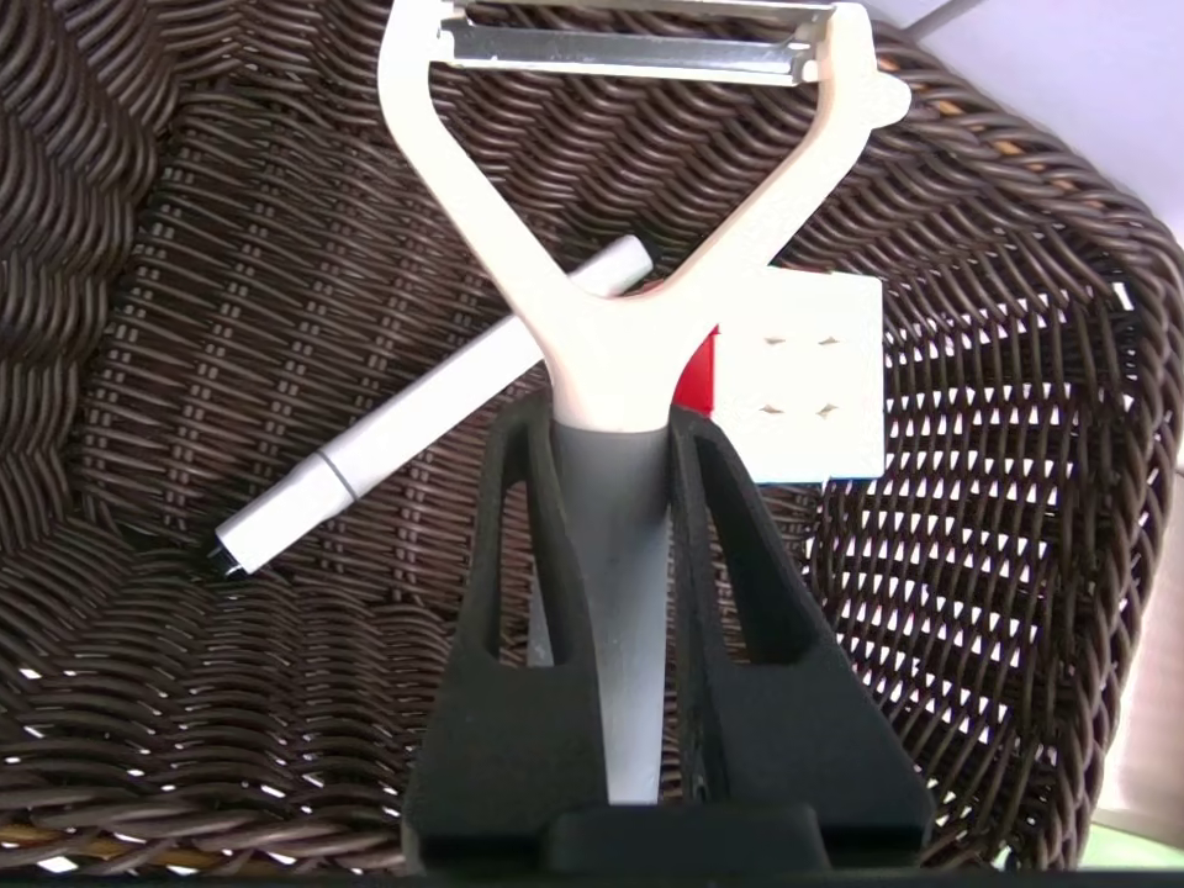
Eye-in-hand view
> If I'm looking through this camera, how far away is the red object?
20 cm
